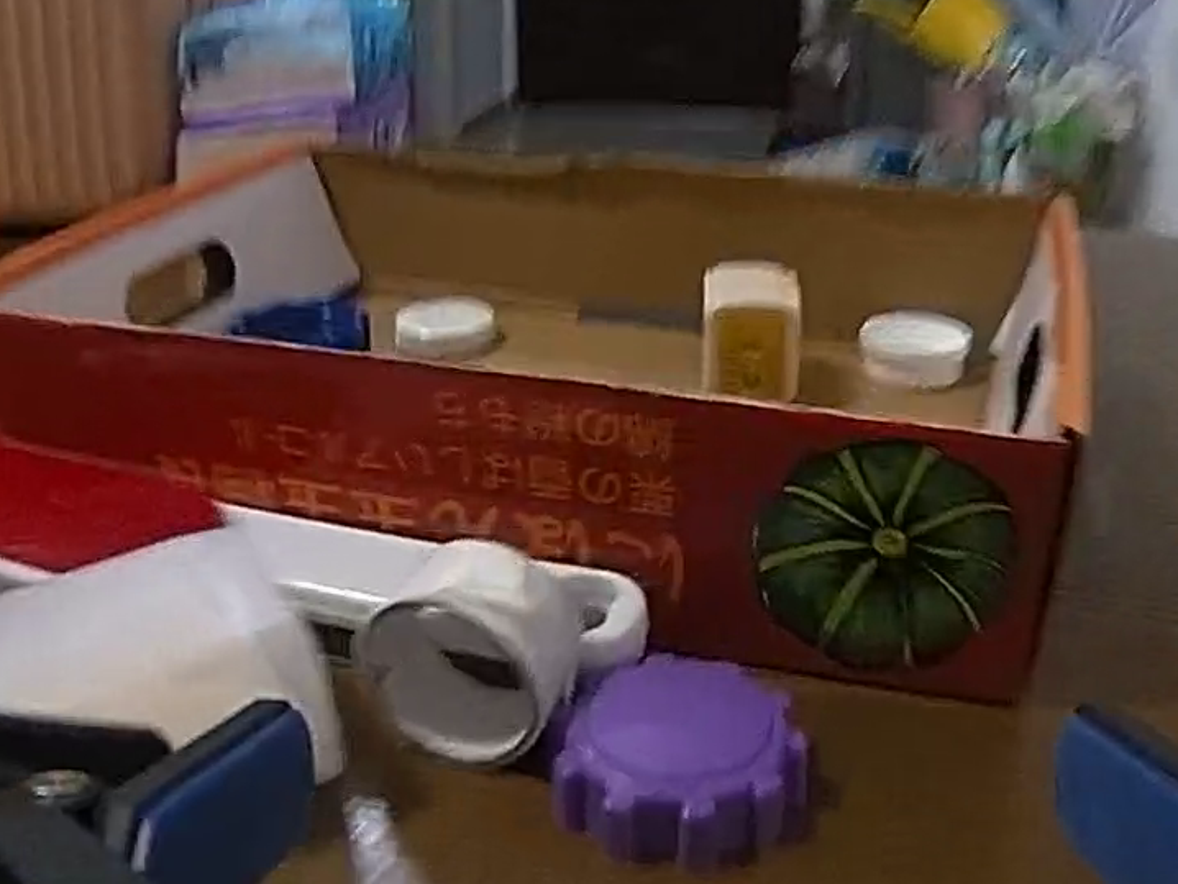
Question: Along the camera's depth axis, is the purple cap at (680,763) closer or farther than the pink suitcase at (15,0)?
Answer: closer

Question: What horizontal direction, left or right, takes the pink suitcase at (15,0) to the red cardboard box at (524,460) in this picture?
Answer: right

Question: Identify the direction, left or right, in which the frosted plastic container at (114,656) must move to be horizontally centred in the picture.
Answer: right

Question: Can you tell me if the purple cap at (680,763) is narrow enough for a gripper that opens to 3 cm?
Answer: No.

Question: left or right: which way does the purple cap at (680,763) go to reach the frosted plastic container at (114,656)?
Answer: left

Question: Imagine sliding the pink suitcase at (15,0) to where the white tape roll at (474,640) is: how far left/right, up/down and forward/back does it go, by the camera's axes? [centimetres] Use signs: + is right and down and forward.
Answer: 32.8, 28.0, -31.6

Question: To head to the pink suitcase at (15,0), should the red cardboard box at (524,460) move down or up in the image?
Answer: up

